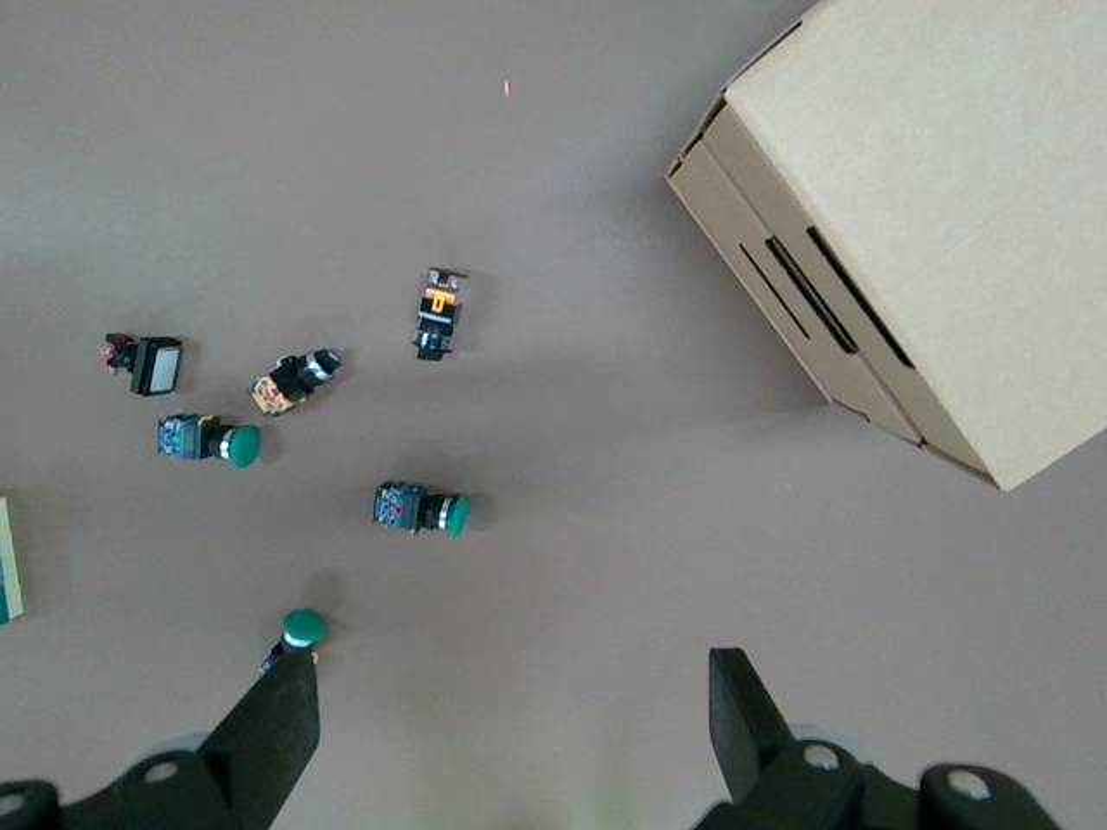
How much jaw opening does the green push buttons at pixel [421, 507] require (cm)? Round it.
4cm
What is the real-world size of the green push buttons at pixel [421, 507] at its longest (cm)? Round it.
8cm
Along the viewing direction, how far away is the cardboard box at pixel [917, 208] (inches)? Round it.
12in
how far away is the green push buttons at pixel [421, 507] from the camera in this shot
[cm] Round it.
59cm
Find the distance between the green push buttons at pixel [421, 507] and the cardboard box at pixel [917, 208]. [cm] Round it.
44cm
